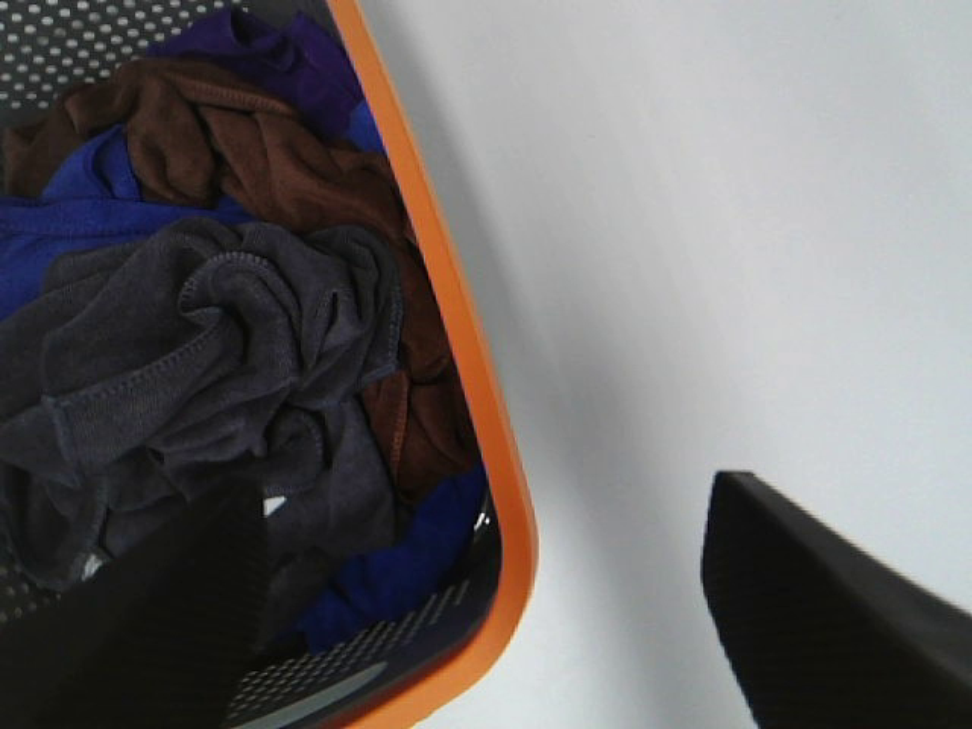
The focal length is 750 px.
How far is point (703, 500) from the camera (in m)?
0.413
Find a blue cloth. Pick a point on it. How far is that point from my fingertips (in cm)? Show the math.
Where the fingertips would meet: pixel (482, 528), depth ≈ 12.1 cm
Blue cloth: pixel (380, 585), depth ≈ 36.7 cm
Ahead = object depth - fingertip depth = 36.7 - 12.1 = 24.6 cm
Right of the fingertips ≈ -5.0 cm
Down from the fingertips ≈ 9.2 cm
Straight-line distance = sqrt(ahead^2 + right^2 + down^2) = sqrt(24.6^2 + (-5.0)^2 + 9.2^2) = 26.7 cm
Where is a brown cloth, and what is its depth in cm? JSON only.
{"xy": [207, 135], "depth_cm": 40.2}
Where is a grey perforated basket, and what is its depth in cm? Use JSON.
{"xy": [58, 44], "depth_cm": 41.3}
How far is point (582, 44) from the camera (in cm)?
46.1
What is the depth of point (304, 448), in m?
0.352
